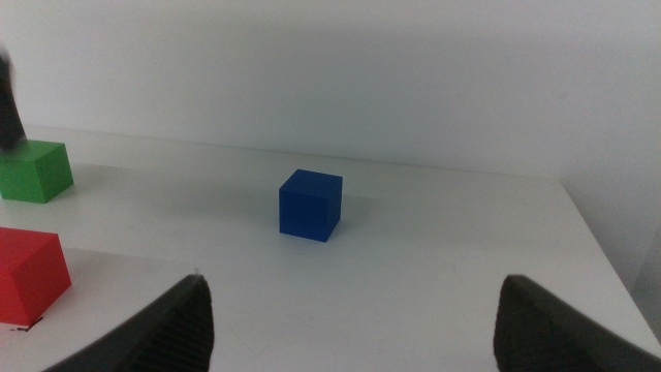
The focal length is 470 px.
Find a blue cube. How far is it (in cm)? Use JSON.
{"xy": [309, 205], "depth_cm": 44.7}
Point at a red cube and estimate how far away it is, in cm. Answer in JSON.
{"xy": [29, 274], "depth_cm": 34.1}
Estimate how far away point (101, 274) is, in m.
0.40
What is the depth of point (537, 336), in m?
0.10
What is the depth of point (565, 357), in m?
0.09
